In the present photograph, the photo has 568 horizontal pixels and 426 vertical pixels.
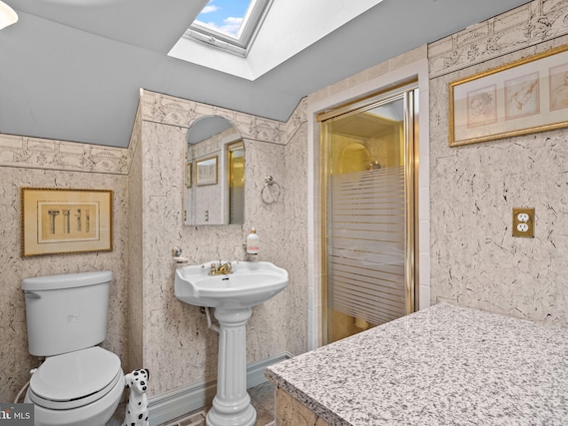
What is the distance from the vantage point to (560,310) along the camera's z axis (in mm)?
1185

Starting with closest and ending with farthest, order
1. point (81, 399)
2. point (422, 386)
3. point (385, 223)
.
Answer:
point (422, 386)
point (81, 399)
point (385, 223)

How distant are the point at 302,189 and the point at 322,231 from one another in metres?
0.35

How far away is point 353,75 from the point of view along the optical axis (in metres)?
1.96

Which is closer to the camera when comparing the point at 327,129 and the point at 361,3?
the point at 361,3

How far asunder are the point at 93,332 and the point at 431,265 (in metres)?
2.04

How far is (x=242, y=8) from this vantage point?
1.87m

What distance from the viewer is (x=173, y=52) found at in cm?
176

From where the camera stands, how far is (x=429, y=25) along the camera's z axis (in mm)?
1475

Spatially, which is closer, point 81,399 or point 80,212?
point 81,399

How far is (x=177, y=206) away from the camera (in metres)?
1.98

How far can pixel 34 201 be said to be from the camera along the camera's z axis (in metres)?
1.96

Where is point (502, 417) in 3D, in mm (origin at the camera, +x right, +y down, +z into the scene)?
(447, 419, 636)

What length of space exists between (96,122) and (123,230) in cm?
77

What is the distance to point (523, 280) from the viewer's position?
1.28 m

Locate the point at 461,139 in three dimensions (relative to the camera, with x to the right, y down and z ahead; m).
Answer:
(0.83, -0.35, 1.45)

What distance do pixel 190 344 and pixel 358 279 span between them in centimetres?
118

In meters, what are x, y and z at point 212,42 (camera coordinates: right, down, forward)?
(-0.44, -1.04, 1.90)

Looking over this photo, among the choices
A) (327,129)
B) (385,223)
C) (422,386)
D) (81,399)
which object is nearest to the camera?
(422,386)

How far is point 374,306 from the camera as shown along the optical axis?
1.91 meters

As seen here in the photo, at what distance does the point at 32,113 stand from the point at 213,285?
1469mm

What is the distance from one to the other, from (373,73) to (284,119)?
809mm

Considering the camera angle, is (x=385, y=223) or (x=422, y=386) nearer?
(x=422, y=386)
